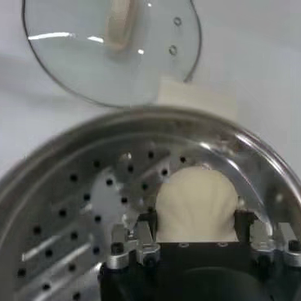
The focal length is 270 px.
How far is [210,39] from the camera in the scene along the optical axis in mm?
491

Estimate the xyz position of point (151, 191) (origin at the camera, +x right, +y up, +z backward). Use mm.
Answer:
(2, -42, -278)

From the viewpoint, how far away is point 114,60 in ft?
1.49

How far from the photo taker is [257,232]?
165mm

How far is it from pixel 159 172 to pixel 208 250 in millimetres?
132

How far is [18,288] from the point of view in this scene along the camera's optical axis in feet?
0.80

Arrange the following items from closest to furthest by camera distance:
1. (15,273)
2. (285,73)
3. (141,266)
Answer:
(141,266) < (15,273) < (285,73)

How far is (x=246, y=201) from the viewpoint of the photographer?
27.1 centimetres

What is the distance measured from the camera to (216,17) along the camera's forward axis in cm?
50.1

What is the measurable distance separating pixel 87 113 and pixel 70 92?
0.135 feet

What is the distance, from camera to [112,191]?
27.0cm

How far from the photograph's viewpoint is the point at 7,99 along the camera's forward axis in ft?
1.37

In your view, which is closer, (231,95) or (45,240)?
(45,240)

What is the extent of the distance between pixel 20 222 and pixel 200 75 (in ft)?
1.19

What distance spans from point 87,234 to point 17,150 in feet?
0.69

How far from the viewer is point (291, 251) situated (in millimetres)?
141

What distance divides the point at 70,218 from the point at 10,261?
2.26 inches

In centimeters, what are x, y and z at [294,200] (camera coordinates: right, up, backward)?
(13.3, -4.7, -23.4)

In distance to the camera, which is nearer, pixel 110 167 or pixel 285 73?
pixel 110 167

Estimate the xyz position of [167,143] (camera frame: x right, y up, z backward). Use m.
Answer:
(0.017, 0.007, -0.271)

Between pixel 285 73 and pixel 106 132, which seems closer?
pixel 106 132

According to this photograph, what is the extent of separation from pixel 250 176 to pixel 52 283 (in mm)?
208

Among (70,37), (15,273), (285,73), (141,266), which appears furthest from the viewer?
(285,73)
